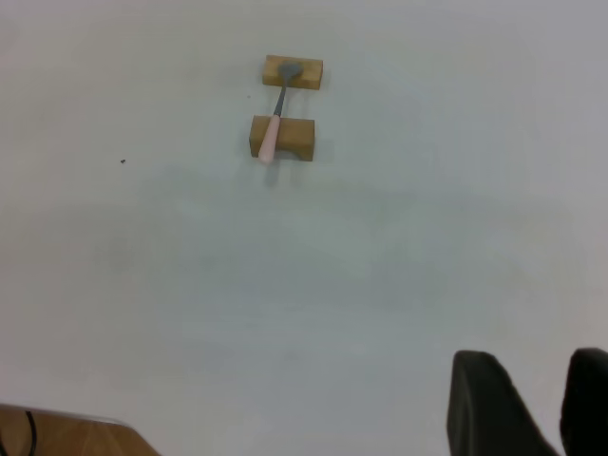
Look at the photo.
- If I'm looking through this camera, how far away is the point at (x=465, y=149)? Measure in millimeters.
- 515 millimeters
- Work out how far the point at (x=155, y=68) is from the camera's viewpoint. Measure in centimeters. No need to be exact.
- 55 centimeters
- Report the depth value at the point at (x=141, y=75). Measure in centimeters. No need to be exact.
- 55 centimeters
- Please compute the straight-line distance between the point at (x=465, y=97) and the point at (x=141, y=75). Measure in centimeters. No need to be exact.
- 31 centimeters
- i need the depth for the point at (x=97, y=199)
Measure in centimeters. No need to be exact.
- 49 centimeters
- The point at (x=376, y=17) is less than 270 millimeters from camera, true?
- no
